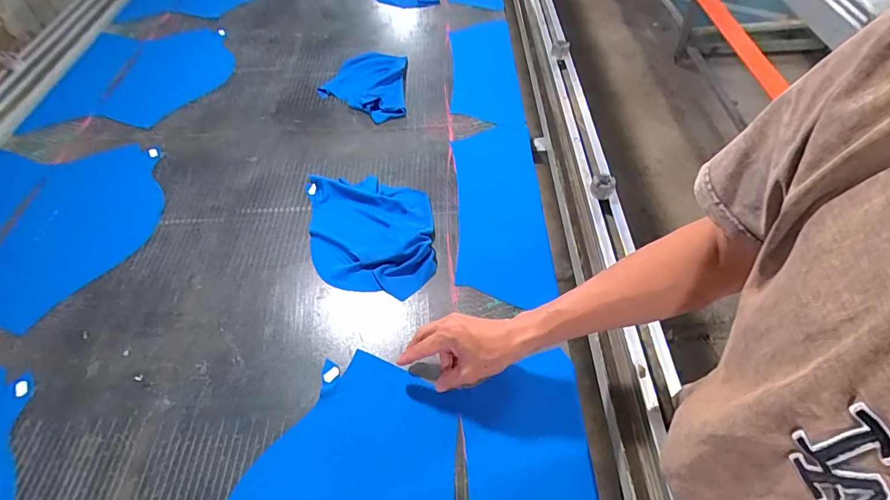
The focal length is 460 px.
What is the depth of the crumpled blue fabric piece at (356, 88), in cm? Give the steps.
Opposite edges: (317, 89), (404, 89)
Physical size ≈ 19.9 cm
Apparent size = 404 - 317 = 87 px
Distance from the camera = focal length × physical size / apparent size = 460 × 19.9 / 87 = 105.2 cm
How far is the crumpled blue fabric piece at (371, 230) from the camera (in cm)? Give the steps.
Opposite edges: (309, 237), (435, 237)
Physical size ≈ 21.0 cm
Apparent size = 435 - 309 = 126 px
Distance from the camera = focal length × physical size / apparent size = 460 × 21.0 / 126 = 76.7 cm
